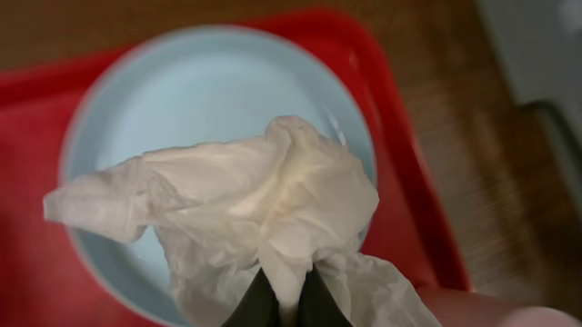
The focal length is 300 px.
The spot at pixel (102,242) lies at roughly 0.168 m from the camera.
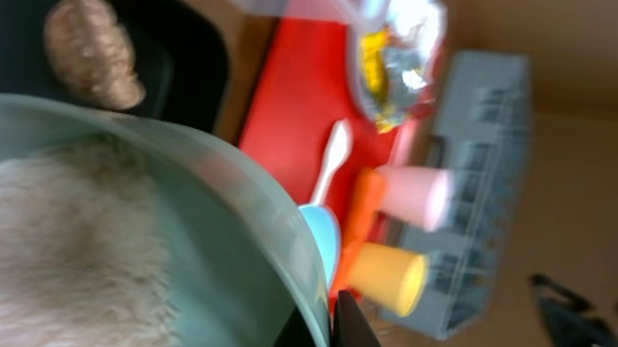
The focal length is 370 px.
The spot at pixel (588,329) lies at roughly 0.382 m from the camera.
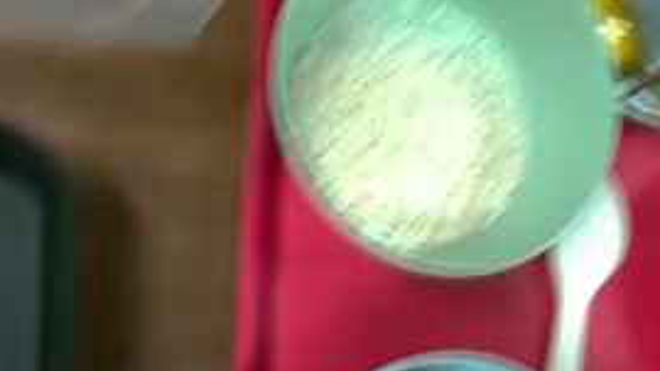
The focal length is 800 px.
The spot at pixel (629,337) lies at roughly 0.310 m from the camera.
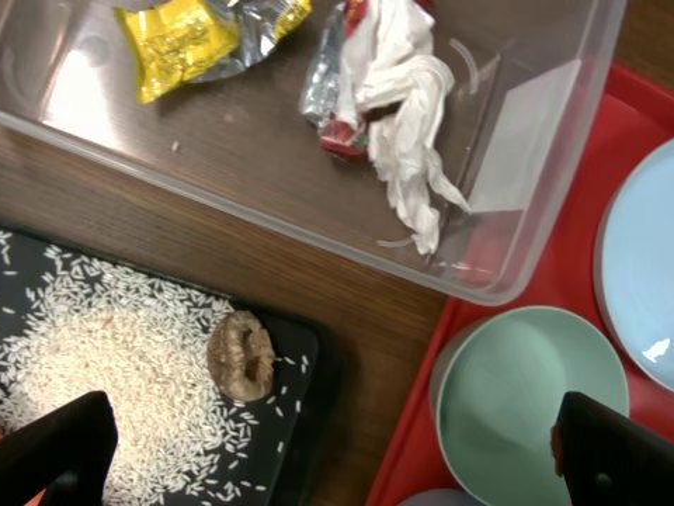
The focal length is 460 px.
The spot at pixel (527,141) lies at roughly 0.238 m from the camera.
